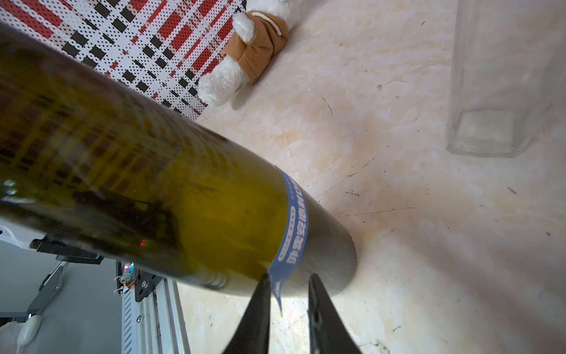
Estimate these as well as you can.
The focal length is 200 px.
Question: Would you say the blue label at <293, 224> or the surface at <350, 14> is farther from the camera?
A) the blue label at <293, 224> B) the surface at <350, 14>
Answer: B

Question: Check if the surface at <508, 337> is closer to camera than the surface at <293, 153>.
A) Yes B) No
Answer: A

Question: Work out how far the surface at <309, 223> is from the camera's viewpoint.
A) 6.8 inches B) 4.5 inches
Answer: B

